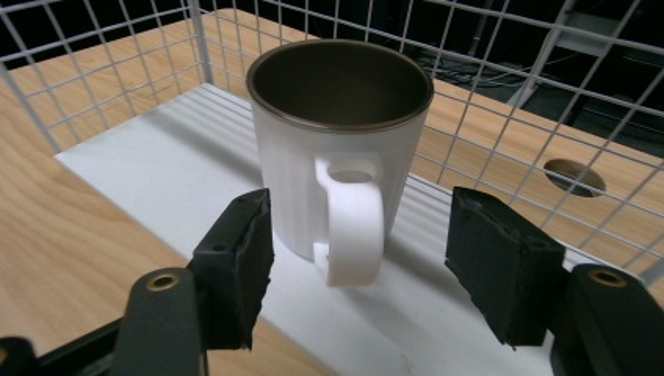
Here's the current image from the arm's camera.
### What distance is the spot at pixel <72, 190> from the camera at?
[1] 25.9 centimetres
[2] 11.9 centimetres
1

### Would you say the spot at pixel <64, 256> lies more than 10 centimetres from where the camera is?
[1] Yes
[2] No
1

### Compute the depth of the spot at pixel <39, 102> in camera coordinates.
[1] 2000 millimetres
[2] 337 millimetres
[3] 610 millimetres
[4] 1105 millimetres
2

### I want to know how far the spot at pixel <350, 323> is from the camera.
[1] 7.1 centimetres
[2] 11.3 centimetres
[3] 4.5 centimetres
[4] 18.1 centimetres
4

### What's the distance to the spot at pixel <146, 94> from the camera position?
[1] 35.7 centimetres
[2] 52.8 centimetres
1

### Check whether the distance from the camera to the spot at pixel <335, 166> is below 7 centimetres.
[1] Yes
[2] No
2

